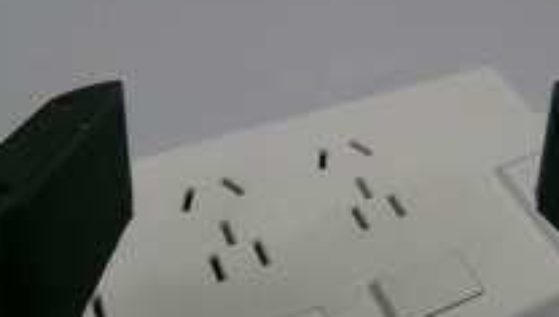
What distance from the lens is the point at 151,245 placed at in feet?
0.536

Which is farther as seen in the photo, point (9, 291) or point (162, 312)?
point (162, 312)

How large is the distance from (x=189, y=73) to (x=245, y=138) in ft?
0.209

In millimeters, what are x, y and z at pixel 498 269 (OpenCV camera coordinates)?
(63, 32, 168)

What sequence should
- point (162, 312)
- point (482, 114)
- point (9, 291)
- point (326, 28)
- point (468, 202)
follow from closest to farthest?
1. point (9, 291)
2. point (162, 312)
3. point (468, 202)
4. point (482, 114)
5. point (326, 28)

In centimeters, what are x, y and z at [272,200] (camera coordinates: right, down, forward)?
(-0.2, 1.2, 17.6)

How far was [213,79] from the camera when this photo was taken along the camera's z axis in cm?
23.9

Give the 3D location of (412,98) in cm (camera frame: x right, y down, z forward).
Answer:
(4.8, -2.2, 20.8)

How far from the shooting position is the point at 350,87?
243mm

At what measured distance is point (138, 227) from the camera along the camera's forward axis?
167mm

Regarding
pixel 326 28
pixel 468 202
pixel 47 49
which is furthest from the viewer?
pixel 326 28

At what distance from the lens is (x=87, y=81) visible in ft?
0.764

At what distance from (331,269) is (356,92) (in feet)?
0.327

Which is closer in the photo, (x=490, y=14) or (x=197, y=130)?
(x=197, y=130)

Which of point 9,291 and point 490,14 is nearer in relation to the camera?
point 9,291

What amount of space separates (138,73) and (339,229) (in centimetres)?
11.4

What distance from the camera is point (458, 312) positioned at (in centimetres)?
15.9

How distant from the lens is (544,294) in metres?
0.164

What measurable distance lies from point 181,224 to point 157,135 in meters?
0.061

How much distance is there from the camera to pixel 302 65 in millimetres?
249

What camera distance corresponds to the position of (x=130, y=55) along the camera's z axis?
0.244 m

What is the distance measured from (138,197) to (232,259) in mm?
34

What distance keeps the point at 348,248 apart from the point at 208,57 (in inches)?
4.56
